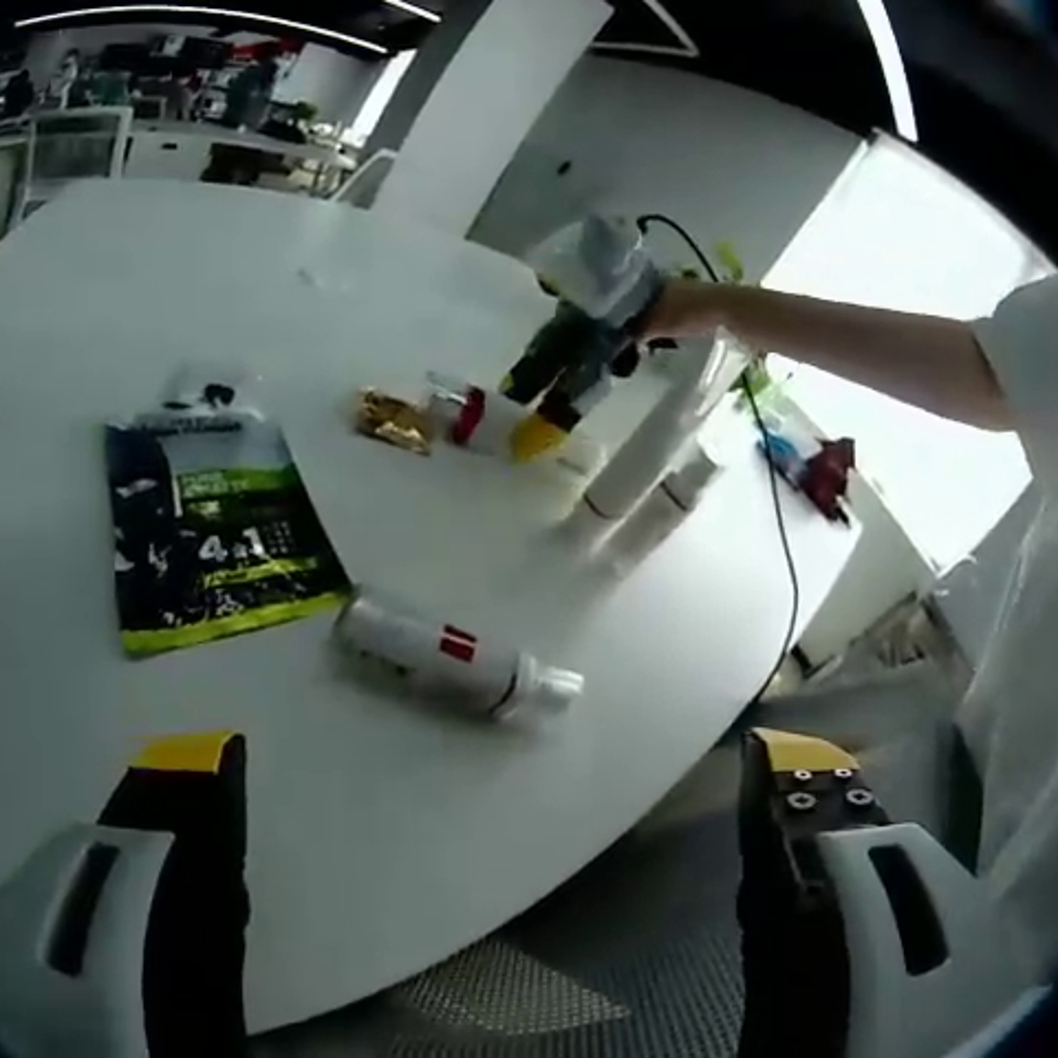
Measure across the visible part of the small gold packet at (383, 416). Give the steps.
Actual size ~ 6.1 cm
Edges: (357, 407), (431, 435)
Size in the image = sqrt((431 - 357)**2 + (435 - 407)**2) = 79 px
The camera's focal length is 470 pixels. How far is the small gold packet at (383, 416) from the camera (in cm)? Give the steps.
Distance from the camera = focal length * actual size / size in the image = 470 * 6.1 / 79 = 36.3 cm
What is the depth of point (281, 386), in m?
0.310
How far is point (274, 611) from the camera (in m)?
0.197
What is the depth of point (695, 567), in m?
0.426
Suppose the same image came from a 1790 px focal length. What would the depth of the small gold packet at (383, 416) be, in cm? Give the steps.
Distance from the camera = focal length * actual size / size in the image = 1790 * 6.1 / 79 = 138.2 cm
